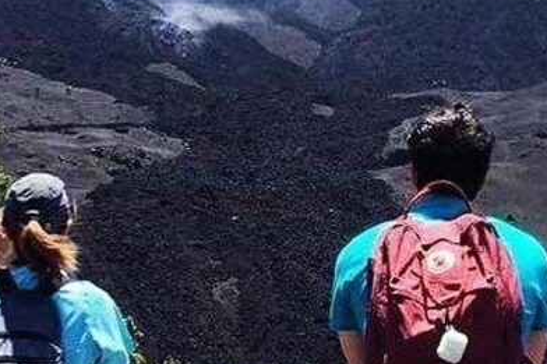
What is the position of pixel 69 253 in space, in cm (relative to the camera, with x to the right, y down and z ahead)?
(-57, 20, 304)

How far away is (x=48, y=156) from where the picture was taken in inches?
1164

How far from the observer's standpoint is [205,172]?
99.7 ft

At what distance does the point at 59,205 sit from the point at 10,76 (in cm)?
3970

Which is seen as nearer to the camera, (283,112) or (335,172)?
(335,172)

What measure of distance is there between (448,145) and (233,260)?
67.9 feet

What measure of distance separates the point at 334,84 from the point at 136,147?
16462 mm

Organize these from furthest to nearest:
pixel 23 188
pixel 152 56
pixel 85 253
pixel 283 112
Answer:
pixel 152 56
pixel 283 112
pixel 85 253
pixel 23 188

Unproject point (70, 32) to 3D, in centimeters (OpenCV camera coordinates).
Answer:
(-955, -703, 5075)

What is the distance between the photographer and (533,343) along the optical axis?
2.90m

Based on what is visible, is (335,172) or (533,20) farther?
(533,20)

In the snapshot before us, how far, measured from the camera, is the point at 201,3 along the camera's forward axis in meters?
59.1

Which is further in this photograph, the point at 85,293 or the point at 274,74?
the point at 274,74

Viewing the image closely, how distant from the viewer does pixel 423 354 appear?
2679mm

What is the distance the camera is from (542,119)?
3684 cm

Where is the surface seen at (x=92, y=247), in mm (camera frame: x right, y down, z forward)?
(-3860, 1394, 23309)

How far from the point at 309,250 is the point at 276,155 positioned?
34.0ft

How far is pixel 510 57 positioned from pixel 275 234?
2659 cm

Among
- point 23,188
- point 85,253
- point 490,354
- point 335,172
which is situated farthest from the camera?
point 335,172

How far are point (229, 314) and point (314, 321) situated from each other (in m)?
1.65

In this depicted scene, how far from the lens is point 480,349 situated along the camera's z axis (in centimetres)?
266

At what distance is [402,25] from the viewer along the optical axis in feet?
178

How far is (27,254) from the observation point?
3.06 meters
